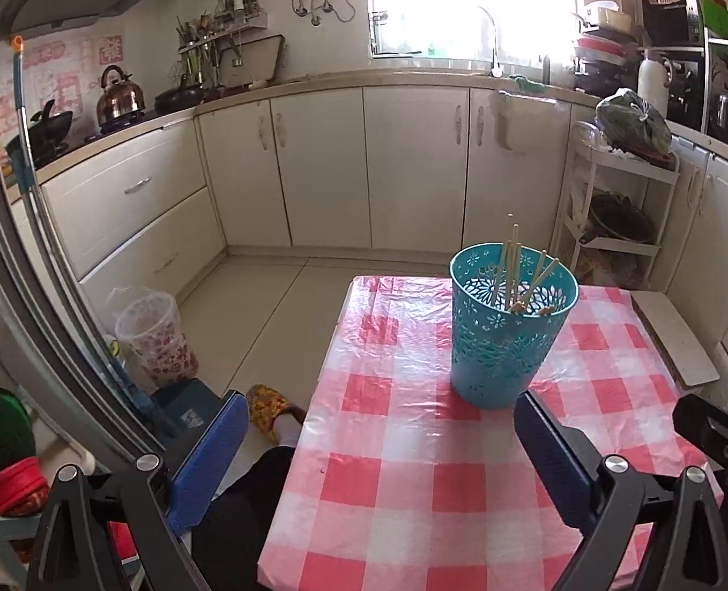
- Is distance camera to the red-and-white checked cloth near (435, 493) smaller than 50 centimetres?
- yep
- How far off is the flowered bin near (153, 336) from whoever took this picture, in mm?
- 792 millimetres
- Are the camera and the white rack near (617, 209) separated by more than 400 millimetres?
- yep
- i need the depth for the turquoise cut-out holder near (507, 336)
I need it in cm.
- 27 centimetres
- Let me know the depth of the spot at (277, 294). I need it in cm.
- 131 centimetres
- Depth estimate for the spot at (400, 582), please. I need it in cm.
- 20 centimetres
